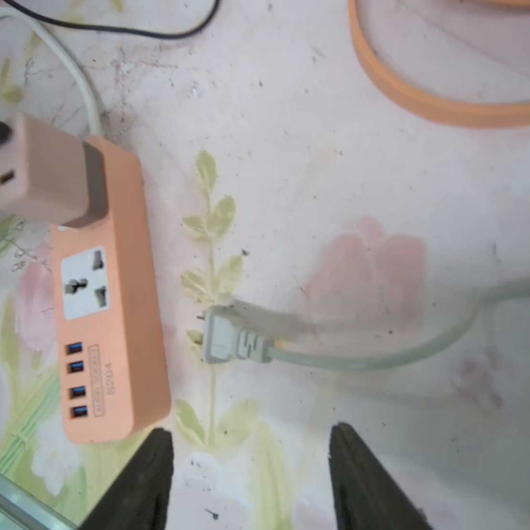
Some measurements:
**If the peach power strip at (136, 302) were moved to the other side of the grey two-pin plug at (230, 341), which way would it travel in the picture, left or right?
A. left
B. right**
B

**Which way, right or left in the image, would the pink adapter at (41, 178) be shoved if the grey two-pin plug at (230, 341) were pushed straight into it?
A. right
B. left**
B

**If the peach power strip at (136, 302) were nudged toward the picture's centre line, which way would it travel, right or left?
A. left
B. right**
B

